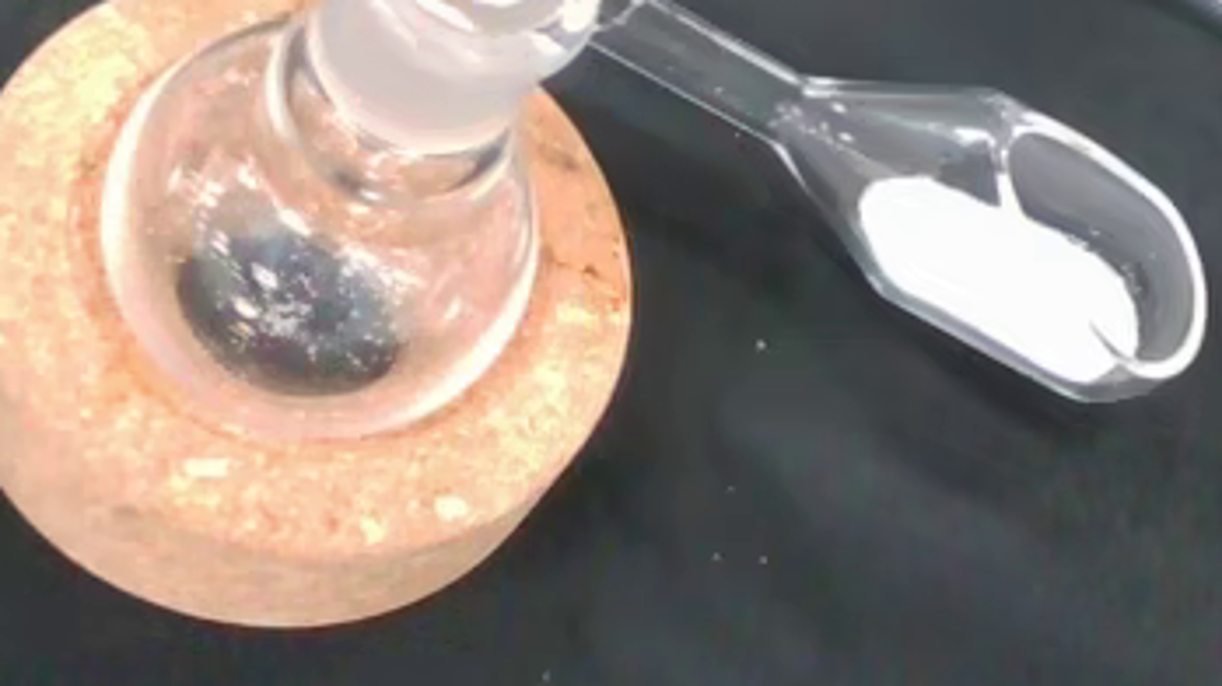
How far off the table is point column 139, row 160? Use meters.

About 0.036 m.

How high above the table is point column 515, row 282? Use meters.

About 0.036 m.

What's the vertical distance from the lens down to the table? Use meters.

About 0.260 m.

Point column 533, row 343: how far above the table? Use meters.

About 0.029 m.

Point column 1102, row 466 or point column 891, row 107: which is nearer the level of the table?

Point column 1102, row 466.

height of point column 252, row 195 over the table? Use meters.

About 0.045 m.

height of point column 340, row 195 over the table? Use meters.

About 0.055 m.

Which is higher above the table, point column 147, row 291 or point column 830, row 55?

Point column 147, row 291.

